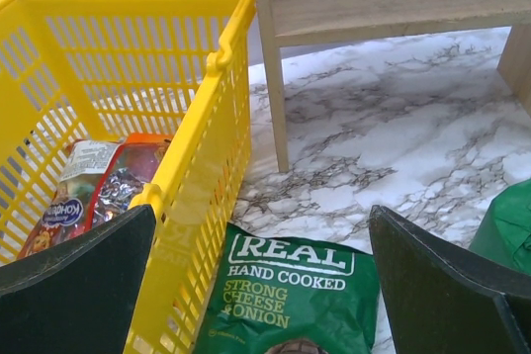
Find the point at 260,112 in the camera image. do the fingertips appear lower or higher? The fingertips are lower in the camera image.
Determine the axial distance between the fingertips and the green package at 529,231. Roughly 3.5in.
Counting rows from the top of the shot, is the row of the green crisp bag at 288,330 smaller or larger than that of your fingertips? The row number is larger for the green crisp bag at 288,330.
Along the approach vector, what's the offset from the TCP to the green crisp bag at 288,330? About 1.4in.
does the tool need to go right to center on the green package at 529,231 Yes
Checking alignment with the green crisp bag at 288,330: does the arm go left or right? Right, as far as I can tell.
